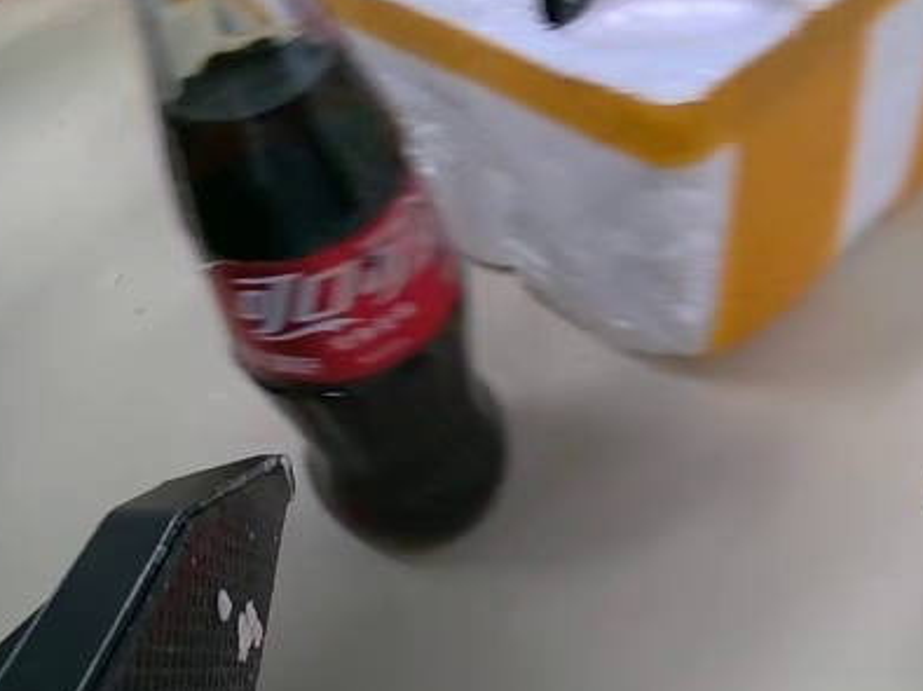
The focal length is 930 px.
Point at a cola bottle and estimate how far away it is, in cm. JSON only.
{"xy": [336, 277], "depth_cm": 18.3}
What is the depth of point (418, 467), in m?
0.240
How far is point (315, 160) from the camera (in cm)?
17.2
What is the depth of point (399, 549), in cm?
25.4
